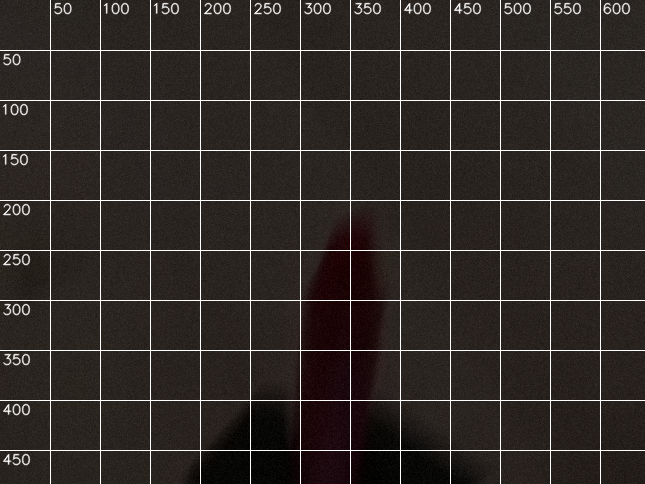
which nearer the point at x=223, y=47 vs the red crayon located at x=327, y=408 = red crayon located at x=327, y=408
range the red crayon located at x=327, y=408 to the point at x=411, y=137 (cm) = 12.9
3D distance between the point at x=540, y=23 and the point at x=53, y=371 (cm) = 15.0
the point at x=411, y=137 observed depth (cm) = 20.3
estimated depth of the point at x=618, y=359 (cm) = 18.8
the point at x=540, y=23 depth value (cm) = 20.5
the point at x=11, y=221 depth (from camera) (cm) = 21.1
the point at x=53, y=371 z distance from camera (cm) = 20.1
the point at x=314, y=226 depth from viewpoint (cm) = 20.1
